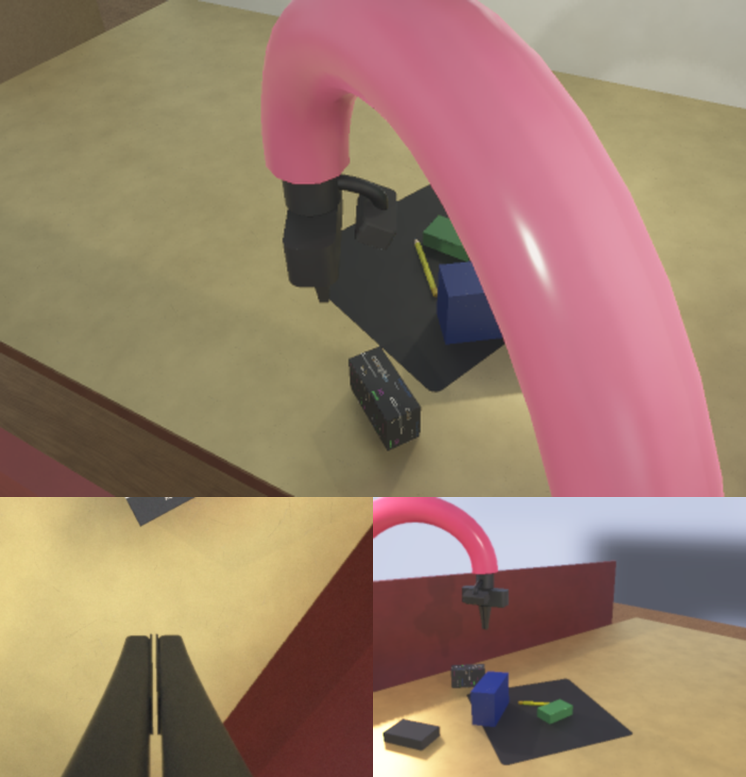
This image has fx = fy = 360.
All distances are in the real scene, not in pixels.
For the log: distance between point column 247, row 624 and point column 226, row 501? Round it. It comes to 9 centimetres.
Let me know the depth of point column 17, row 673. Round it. About 26 centimetres.
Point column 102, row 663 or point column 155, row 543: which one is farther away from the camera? The farther one is point column 102, row 663.
